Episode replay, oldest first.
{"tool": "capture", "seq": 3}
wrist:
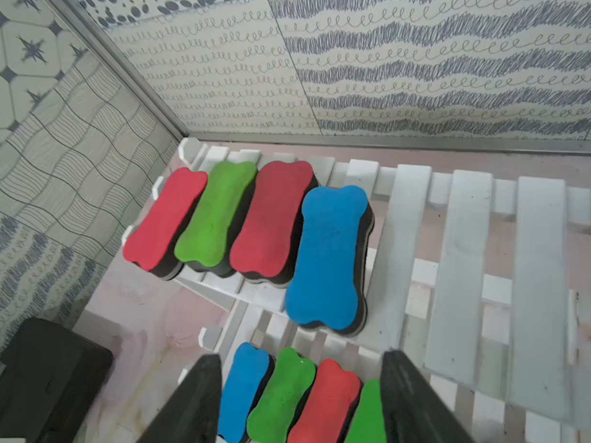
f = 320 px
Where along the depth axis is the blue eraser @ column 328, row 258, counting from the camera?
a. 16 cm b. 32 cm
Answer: a. 16 cm
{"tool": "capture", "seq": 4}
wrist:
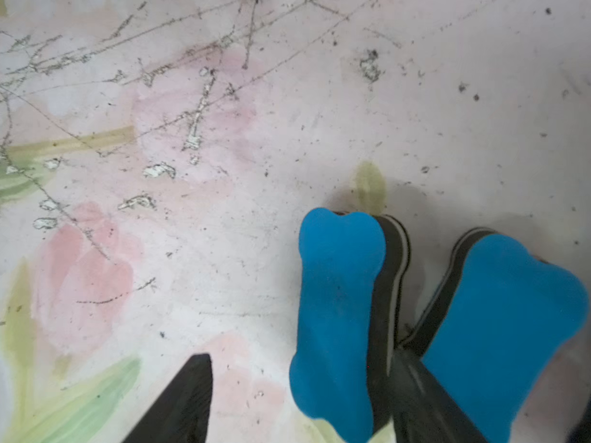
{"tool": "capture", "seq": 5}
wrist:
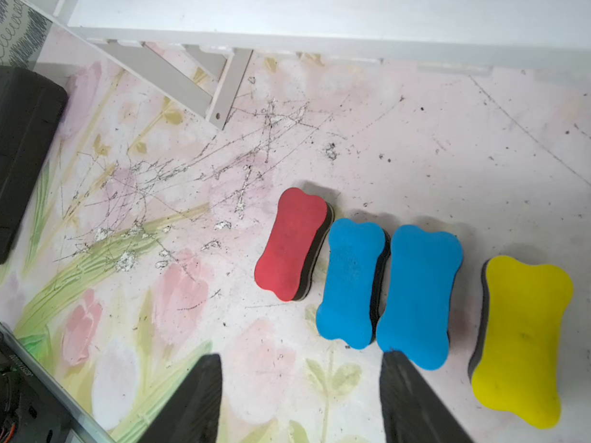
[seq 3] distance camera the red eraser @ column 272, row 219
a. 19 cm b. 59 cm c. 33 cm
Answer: a. 19 cm
